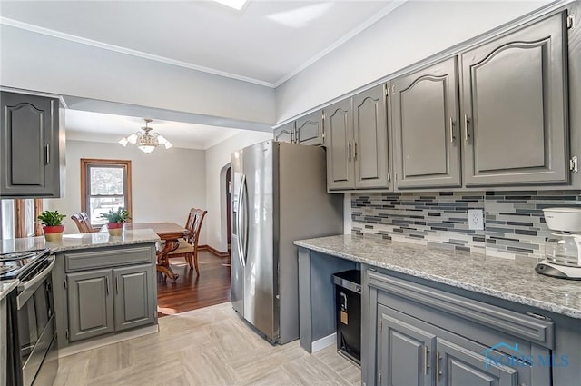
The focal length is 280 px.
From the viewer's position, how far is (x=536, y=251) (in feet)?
4.92

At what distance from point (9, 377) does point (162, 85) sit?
2.28 m

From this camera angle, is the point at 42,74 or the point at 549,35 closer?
the point at 549,35

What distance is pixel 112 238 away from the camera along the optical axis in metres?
2.64

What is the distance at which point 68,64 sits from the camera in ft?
7.32

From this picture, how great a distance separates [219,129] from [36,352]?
422cm

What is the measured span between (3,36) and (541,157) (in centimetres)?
346

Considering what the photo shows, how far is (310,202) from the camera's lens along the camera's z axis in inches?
99.5

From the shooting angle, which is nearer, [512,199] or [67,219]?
[512,199]

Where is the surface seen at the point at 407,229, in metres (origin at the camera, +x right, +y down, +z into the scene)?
(0.93, 0.29, 2.20)

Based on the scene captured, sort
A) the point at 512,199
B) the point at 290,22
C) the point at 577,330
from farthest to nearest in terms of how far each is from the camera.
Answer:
the point at 290,22
the point at 512,199
the point at 577,330

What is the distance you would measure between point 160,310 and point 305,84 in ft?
9.80

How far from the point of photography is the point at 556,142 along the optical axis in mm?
1218

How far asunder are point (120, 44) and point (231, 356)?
2.74m

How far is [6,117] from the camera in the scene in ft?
6.81

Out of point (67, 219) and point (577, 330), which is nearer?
point (577, 330)

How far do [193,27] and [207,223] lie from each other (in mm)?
5225

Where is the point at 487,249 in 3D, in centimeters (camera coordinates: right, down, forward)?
(122, 35, 171)

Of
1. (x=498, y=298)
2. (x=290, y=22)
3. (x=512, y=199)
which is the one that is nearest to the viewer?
(x=498, y=298)

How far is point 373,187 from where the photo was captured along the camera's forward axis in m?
2.11

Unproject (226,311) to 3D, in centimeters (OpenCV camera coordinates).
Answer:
(-72, 133, 311)

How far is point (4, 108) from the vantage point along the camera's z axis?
2.07m

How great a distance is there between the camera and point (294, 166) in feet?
7.98
